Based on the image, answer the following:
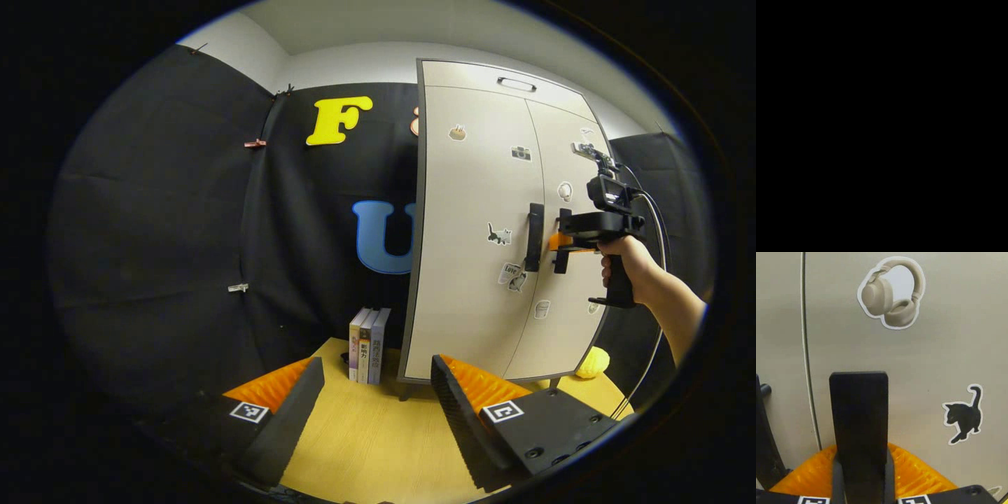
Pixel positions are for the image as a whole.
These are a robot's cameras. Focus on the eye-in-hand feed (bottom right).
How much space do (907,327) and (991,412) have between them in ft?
0.365

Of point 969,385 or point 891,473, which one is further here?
point 969,385

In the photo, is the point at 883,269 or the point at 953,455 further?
the point at 953,455

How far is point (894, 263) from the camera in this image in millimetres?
111

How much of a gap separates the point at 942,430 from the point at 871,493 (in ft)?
0.258

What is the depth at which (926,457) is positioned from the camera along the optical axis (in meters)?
0.166

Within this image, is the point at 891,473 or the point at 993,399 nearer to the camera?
the point at 891,473

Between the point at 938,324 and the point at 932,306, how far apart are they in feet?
0.047

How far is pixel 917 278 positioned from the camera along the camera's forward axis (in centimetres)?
11.5

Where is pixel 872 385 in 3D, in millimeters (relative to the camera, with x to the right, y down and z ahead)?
(-5, 4, 104)

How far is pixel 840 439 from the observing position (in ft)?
0.372

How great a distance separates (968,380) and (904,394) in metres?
0.050

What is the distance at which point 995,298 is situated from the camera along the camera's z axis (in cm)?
12.4

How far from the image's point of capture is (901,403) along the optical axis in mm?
144

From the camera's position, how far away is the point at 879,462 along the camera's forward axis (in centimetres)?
12.0

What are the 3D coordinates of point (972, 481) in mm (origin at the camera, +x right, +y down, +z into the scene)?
(107, 140, 190)

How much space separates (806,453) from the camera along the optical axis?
0.155m
